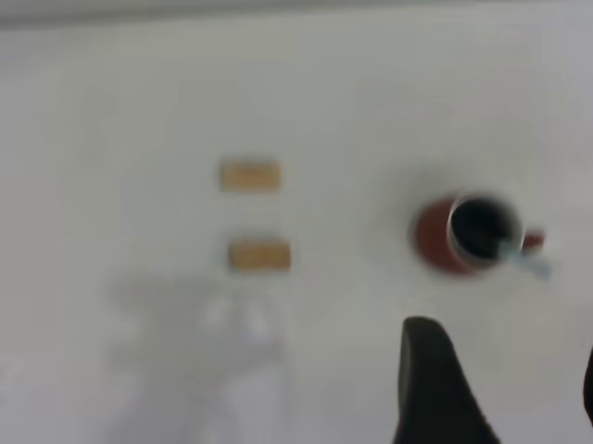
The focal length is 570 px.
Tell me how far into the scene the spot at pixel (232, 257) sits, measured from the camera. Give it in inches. The depth is 24.0 inches.
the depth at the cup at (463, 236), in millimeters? Estimated at 589 millimeters.
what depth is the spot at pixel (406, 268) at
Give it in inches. Estimated at 25.1 inches.
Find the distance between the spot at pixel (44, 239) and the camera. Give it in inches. The spot at pixel (44, 239) sits about 23.0 inches away.
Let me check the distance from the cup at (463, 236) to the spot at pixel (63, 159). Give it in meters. Straight line: 0.425 meters.
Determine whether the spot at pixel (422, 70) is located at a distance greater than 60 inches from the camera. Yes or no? no
